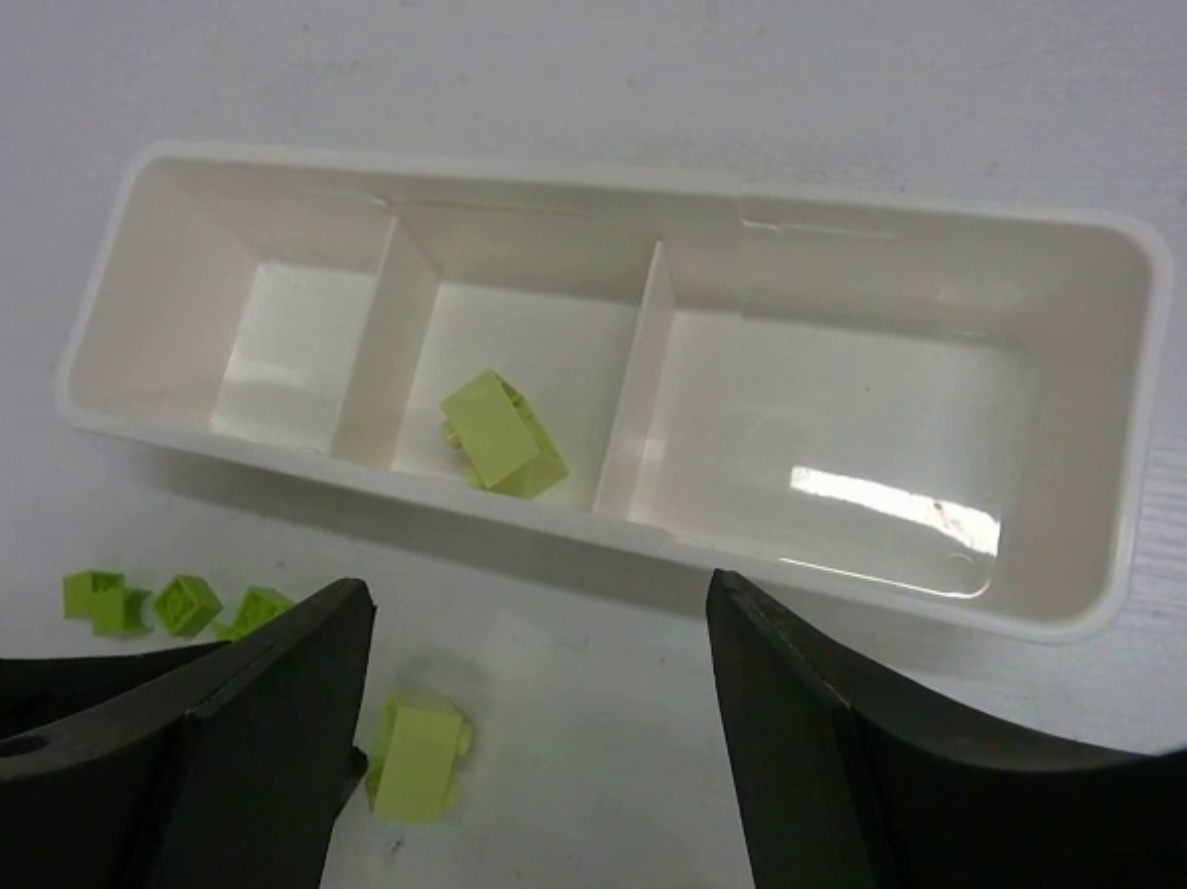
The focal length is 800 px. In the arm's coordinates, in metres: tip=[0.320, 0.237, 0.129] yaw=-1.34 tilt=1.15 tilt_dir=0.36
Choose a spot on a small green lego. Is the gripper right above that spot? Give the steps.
Small green lego: at (492, 424)
Spot straight below the gripper: (644, 635)
Offset right in the image ≈ -0.035 m
Offset up in the image ≈ 0.058 m
Image right, in the arm's axes = (cos(yaw), sin(yaw)) = (cos(-1.34), sin(-1.34)) = (0.229, -0.973)
Image up, in the arm's axes = (-sin(yaw), cos(yaw)) = (0.973, 0.229)
Move = offset right · image right + offset up · image up = -0.035 · (0.229, -0.973) + 0.058 · (0.973, 0.229) = (0.048, 0.047) m
New position = tip + move = (0.320, 0.237) + (0.048, 0.047) = (0.368, 0.284) m
Distance to move = √(0.048² + 0.047²) = 0.067 m
Lined up (within 0.02 m)? 0.067 ≥ 0.02, so no
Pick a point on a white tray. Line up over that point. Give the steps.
White tray: at (877, 402)
Spot straight below the gripper: (644, 635)
Offset right in the image ≈ 0.074 m
Offset up in the image ≈ 0.066 m
Image right, in the arm's axes = (cos(yaw), sin(yaw)) = (cos(-1.34), sin(-1.34)) = (0.229, -0.973)
Image up, in the arm's axes = (-sin(yaw), cos(yaw)) = (0.973, 0.229)
Move = offset right · image right + offset up · image up = 0.074 · (0.229, -0.973) + 0.066 · (0.973, 0.229) = (0.081, -0.057) m
New position = tip + move = (0.320, 0.237) + (0.081, -0.057) = (0.401, 0.180) m
Distance to move = √(0.081² + (-0.057)²) = 0.099 m
Lined up before moving (within 0.02 m)? 0.099 ≥ 0.02, so no
